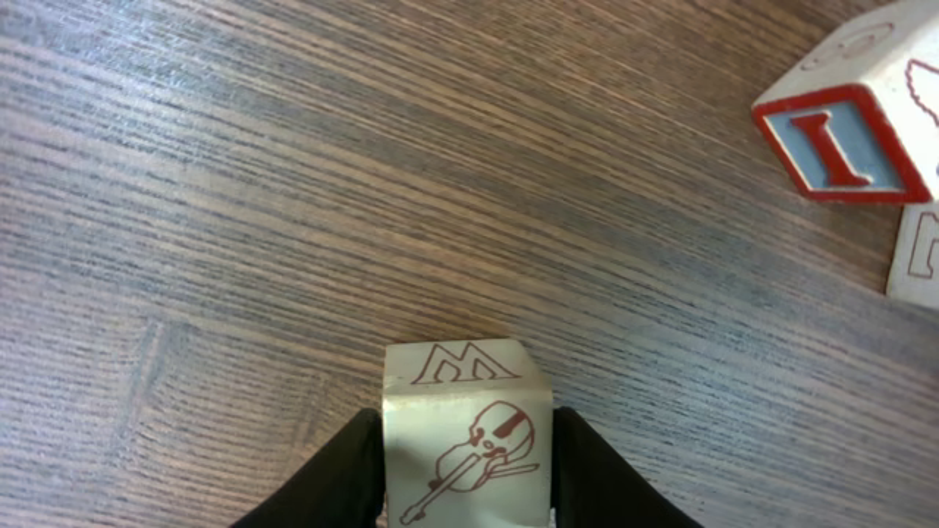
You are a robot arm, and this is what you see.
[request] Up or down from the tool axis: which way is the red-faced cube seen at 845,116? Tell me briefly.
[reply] Go up.
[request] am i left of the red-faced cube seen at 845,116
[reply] yes
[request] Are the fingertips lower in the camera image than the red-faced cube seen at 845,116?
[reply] Yes.
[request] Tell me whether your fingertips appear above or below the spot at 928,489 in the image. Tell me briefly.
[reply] The fingertips appear above the spot at 928,489 in the image.
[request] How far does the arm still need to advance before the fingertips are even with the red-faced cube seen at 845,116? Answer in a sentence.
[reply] Measured along the approach axis, the fingertips are short of the red-faced cube seen at 845,116 by 0.024 m.
